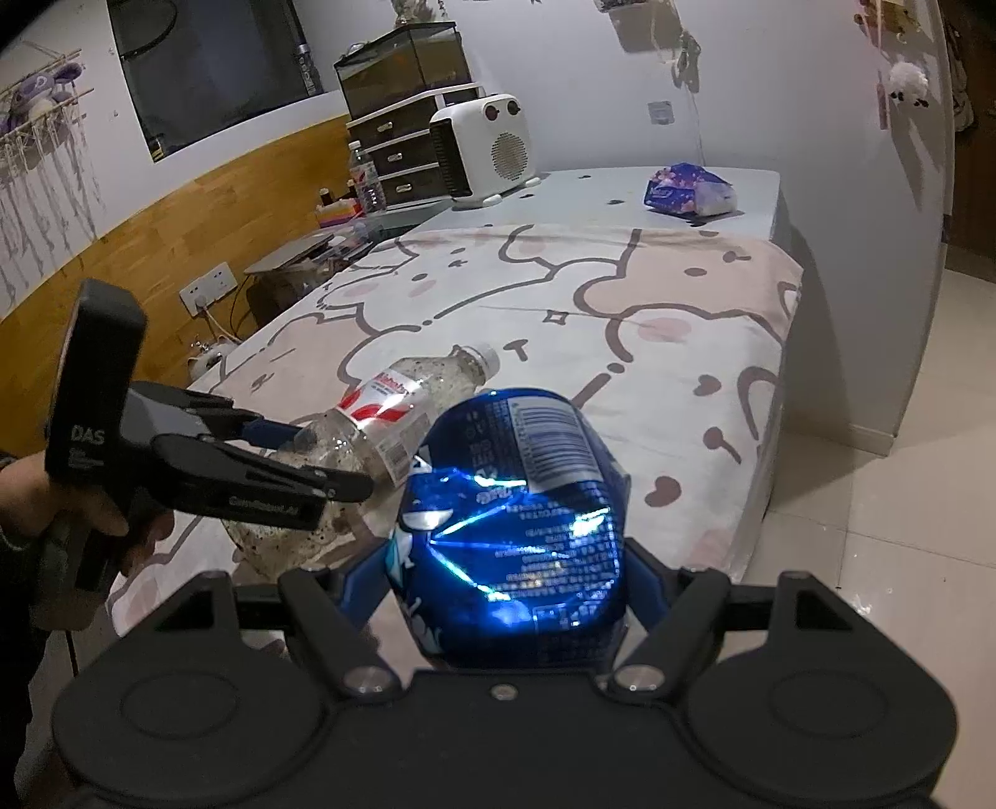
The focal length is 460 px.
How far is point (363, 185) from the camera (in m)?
1.11
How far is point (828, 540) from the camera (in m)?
0.92
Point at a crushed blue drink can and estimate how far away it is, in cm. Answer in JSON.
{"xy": [506, 571], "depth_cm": 11.3}
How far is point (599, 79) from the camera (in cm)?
84.6
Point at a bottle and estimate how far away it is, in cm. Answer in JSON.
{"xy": [361, 167], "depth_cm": 106.8}
